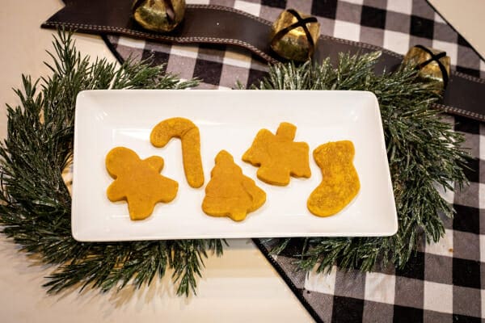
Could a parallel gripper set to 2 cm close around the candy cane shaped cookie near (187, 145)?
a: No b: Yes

a

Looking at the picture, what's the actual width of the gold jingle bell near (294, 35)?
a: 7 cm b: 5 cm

b

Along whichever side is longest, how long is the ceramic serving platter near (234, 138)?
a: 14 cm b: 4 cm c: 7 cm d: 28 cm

d

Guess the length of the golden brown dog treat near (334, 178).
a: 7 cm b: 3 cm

a

